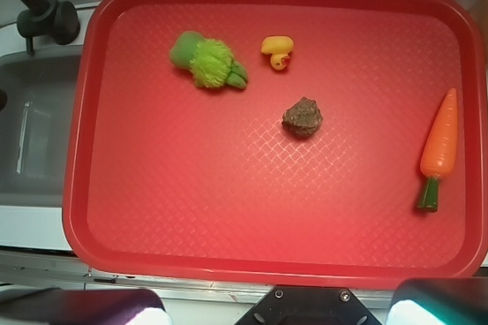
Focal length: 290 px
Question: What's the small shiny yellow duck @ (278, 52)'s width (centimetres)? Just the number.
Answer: 2.8

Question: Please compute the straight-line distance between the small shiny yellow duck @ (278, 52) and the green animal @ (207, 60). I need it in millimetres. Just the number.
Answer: 68

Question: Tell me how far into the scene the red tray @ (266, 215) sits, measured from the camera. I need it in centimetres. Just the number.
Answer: 28.3

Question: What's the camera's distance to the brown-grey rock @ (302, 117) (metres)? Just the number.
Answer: 0.268

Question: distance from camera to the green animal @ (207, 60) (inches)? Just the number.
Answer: 10.7

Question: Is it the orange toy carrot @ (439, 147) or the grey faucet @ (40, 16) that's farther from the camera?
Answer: grey faucet

